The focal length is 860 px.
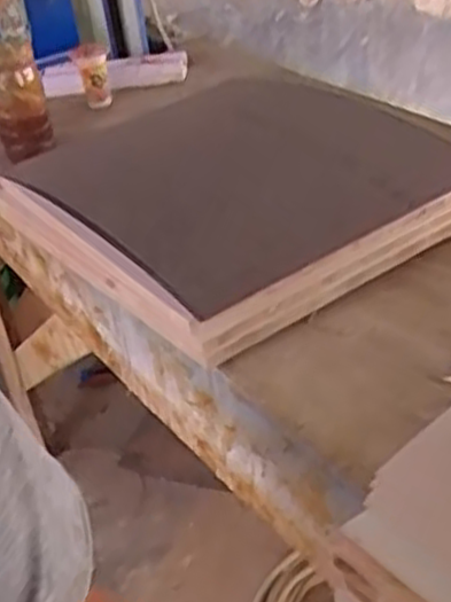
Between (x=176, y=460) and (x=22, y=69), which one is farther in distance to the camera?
(x=176, y=460)

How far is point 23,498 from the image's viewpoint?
33.7 centimetres

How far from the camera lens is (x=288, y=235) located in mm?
1211

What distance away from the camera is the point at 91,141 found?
170.6 centimetres

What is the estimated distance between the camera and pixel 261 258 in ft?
4.123

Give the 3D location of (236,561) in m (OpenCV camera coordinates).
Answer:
(0.024, 0.526, 1.696)

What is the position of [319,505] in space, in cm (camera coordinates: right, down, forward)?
(9.0, 19.5, 80.9)

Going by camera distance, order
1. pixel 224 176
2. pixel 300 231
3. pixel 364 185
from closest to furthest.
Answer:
pixel 364 185
pixel 300 231
pixel 224 176

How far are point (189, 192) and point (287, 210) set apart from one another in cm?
25.2

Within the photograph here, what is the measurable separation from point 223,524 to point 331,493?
41.10 inches

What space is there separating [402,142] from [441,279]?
7.41 inches

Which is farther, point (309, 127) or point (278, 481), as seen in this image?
point (309, 127)

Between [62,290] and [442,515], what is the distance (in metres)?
0.841

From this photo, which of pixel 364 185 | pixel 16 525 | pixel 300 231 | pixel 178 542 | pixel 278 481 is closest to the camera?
pixel 16 525

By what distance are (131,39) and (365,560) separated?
1.490 meters

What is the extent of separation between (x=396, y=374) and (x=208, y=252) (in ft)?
1.826

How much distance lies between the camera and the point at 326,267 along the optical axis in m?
0.920

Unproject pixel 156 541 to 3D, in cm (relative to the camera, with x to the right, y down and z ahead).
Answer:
(-15.0, 52.5, 183.4)

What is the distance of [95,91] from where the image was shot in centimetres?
162.3

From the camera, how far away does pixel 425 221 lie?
3.326 ft

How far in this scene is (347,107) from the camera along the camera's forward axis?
47.17 inches

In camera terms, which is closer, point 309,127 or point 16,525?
point 16,525

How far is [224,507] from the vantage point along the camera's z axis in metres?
1.804
